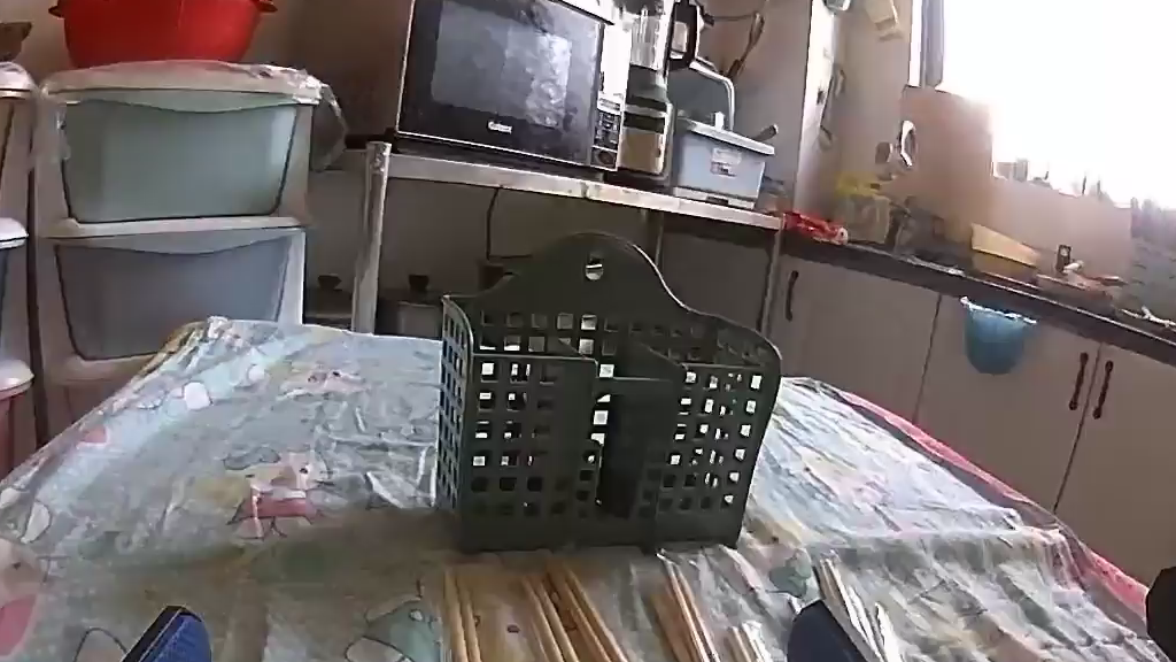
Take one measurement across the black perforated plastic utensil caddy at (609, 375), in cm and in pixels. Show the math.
Actual size ≈ 17.4 cm
Edges: (609, 236), (609, 544)
Apparent size = 544 − 236 = 308 px
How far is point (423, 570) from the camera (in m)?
0.333
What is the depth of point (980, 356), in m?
1.250
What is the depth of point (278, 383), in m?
0.594
